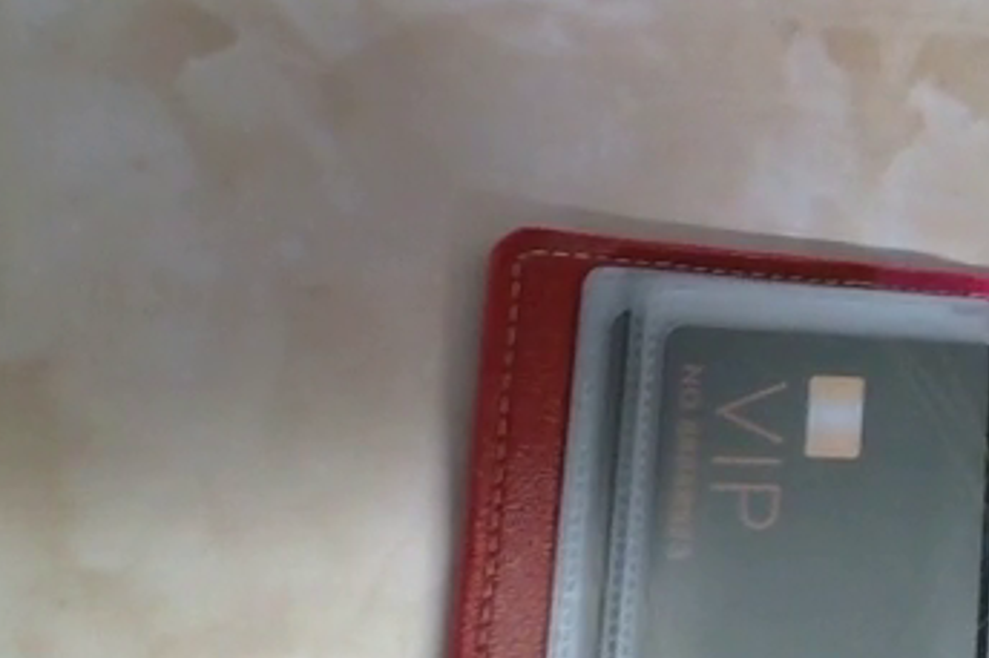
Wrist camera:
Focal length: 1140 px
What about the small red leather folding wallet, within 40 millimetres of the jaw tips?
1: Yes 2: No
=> 2
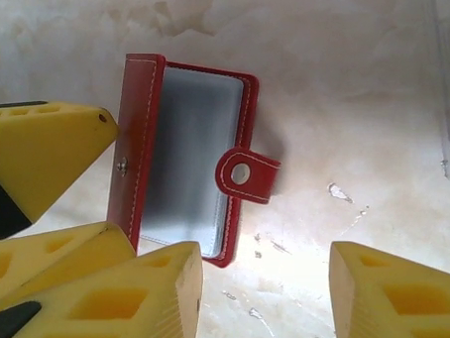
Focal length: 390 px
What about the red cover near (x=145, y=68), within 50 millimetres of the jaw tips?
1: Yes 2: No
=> 2
